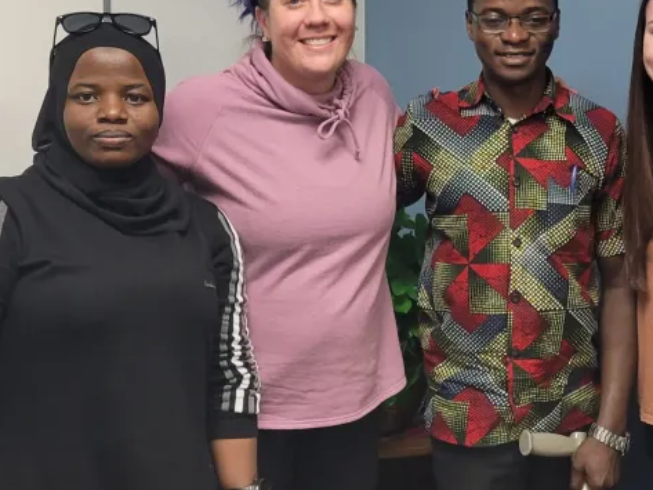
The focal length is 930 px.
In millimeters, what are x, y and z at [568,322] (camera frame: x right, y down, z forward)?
(400, 128, 1510)

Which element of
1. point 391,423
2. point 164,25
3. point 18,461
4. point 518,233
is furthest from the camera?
point 164,25

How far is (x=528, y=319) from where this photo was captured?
1487 mm

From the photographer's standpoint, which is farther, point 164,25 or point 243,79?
point 164,25

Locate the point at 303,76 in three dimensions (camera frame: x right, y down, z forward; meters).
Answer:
(-0.04, -0.27, 1.53)

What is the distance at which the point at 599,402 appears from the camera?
5.03ft

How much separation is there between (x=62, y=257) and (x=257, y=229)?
0.33 meters

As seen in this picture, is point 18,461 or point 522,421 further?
point 522,421

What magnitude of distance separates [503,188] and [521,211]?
0.16 feet

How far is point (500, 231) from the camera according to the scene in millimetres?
1496

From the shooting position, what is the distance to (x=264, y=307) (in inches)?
57.8

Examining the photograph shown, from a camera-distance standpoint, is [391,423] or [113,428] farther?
[391,423]

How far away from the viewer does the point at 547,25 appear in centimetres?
149

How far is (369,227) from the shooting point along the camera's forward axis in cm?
150

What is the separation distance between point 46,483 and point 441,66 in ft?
5.16

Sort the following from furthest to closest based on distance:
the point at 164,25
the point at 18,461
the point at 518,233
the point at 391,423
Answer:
the point at 164,25
the point at 391,423
the point at 518,233
the point at 18,461

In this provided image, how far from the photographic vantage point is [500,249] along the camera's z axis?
150cm

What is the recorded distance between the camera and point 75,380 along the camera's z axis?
4.05ft

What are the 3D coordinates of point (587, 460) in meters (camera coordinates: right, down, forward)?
(0.42, 0.35, 1.48)

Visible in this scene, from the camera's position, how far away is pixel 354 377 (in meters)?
1.50

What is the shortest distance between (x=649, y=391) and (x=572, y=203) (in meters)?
0.33

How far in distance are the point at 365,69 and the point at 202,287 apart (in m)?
0.60

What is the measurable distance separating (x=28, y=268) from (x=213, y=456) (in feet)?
1.29
